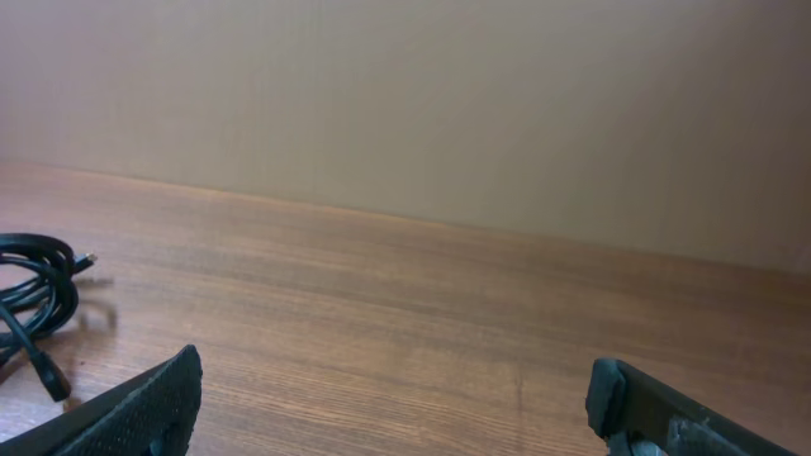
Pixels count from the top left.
Projected onto the approach axis, the distance from the fingertips to the black plug located at 52,378 comes to 5.5 inches.
With the gripper as reference, the black plug located at 52,378 sits to the left.
